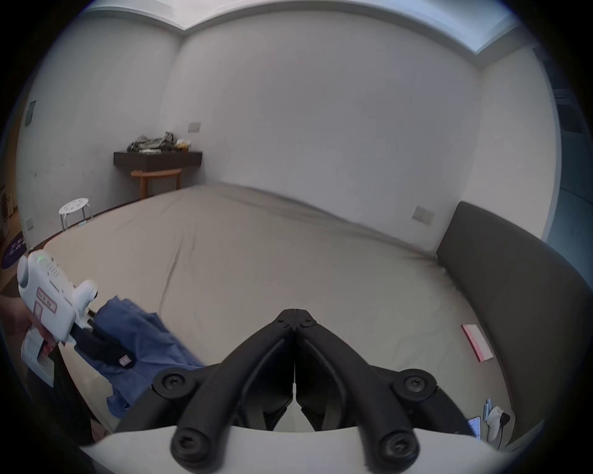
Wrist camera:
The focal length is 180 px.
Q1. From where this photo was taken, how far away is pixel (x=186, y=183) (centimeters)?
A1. 160.1 centimeters.

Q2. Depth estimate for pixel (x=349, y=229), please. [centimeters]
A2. 112.3 centimeters.

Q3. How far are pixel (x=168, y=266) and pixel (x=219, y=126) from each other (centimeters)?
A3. 140.7 centimeters.

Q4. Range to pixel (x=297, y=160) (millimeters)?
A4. 1243 millimeters.

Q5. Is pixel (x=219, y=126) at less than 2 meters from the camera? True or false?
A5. True.

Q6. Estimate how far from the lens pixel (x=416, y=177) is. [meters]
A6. 1.043 meters.

